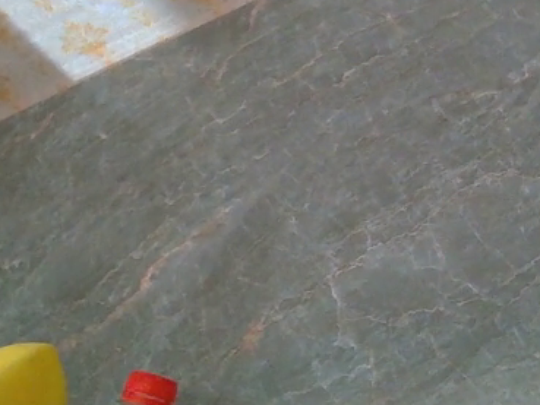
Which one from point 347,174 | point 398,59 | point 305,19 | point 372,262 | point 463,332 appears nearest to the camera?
point 463,332

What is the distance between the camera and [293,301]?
0.370m

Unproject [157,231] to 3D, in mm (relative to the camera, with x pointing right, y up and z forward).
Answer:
(-87, -22, 469)

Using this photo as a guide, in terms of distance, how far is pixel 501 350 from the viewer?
0.287m

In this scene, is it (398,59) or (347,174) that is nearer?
(347,174)

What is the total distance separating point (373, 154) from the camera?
39.1 cm

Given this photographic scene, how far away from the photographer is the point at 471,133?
357mm

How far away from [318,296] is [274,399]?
2.55 inches

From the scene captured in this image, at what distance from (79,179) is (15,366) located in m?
0.495

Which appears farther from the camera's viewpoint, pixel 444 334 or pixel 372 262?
pixel 372 262

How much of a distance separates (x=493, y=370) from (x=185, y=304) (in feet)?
0.711

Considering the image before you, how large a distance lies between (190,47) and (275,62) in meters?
0.120

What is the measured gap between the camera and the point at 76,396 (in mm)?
429

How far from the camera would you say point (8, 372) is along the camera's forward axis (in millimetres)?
88

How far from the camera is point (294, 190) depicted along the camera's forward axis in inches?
16.26

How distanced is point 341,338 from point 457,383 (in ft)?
0.241

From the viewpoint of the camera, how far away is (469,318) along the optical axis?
0.997 ft

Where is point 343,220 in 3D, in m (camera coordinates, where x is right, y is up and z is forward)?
(0.049, -0.011, 0.379)

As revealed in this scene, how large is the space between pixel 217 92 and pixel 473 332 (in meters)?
0.316

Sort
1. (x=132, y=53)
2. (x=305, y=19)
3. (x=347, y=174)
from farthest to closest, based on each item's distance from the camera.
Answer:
(x=132, y=53)
(x=305, y=19)
(x=347, y=174)

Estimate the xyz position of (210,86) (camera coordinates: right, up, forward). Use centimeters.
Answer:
(-5.4, 10.6, 52.8)

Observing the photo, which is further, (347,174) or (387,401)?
(347,174)

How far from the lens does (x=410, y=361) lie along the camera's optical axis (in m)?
0.311
